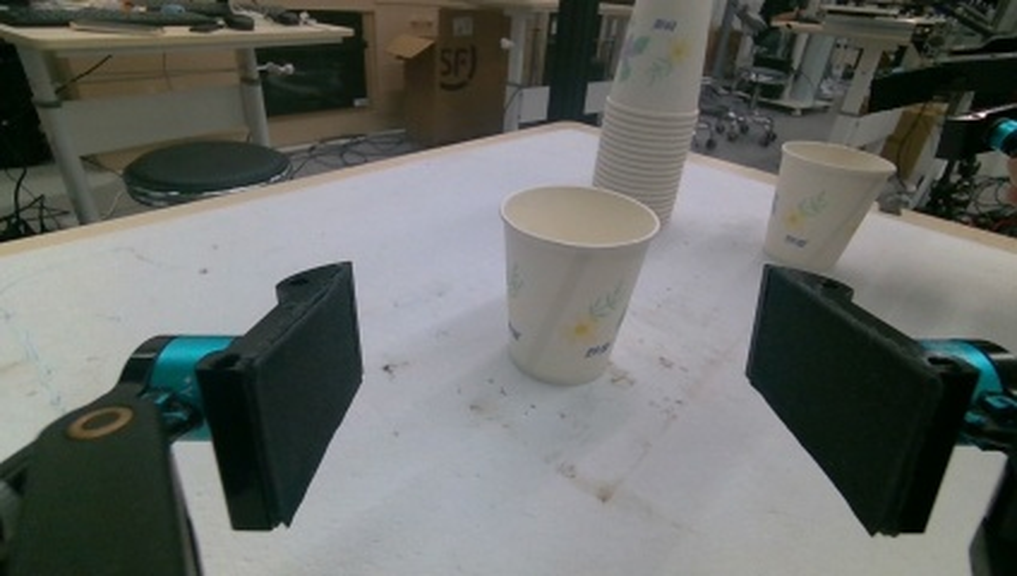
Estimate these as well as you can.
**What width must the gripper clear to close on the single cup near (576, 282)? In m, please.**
Maybe 0.058 m.

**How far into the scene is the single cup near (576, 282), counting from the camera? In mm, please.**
Around 222 mm.

